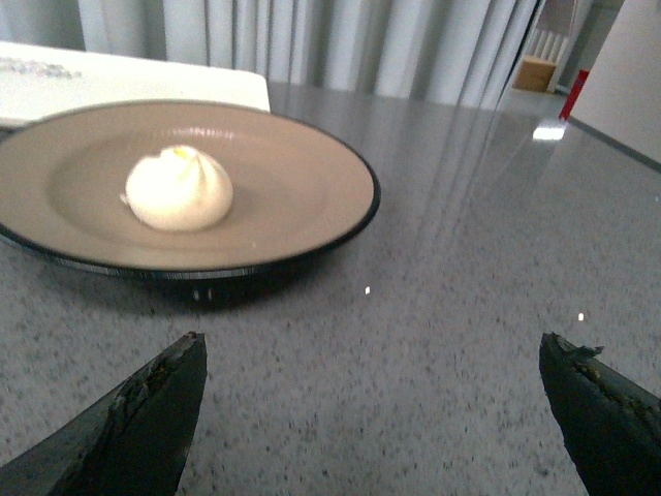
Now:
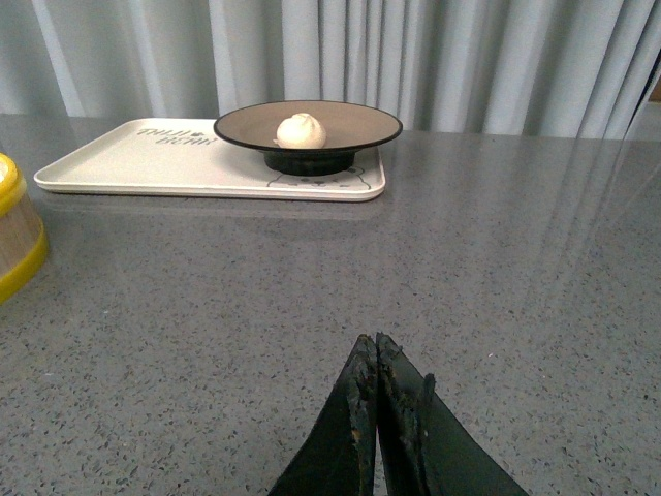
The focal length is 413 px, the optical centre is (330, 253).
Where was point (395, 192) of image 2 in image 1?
hidden
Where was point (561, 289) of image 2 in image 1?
[440, 236]
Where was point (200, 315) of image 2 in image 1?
hidden
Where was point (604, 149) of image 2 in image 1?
[479, 118]
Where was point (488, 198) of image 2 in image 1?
[377, 155]
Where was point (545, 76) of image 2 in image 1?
[432, 44]
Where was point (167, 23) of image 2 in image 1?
out of view
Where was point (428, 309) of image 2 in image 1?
hidden
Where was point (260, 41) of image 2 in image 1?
out of view
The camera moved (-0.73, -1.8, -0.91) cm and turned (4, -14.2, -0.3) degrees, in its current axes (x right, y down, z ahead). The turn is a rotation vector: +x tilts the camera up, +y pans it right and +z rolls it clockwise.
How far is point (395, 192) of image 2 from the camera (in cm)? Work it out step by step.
Match in image 1: hidden, so can't triangulate
Estimated depth ≈ 45.7 cm
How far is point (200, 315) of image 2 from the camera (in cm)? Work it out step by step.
Match in image 1: hidden, so can't triangulate
Estimated depth ≈ 27.5 cm
